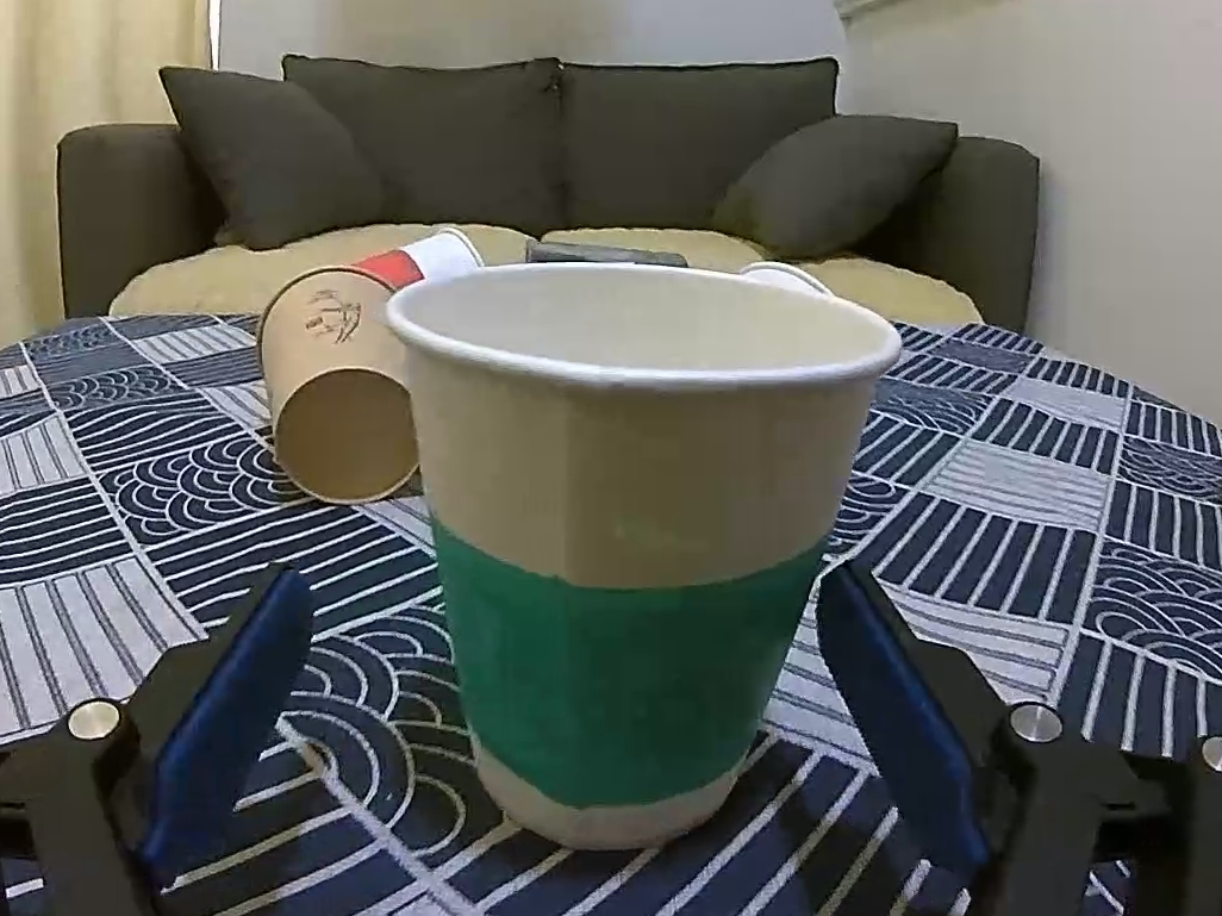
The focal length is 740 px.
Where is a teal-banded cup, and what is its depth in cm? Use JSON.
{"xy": [635, 437], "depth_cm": 7.7}
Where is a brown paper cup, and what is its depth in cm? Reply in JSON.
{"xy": [330, 351], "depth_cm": 23.2}
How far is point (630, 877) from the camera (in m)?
0.103
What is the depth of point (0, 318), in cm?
89.3
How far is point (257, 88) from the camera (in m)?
1.009
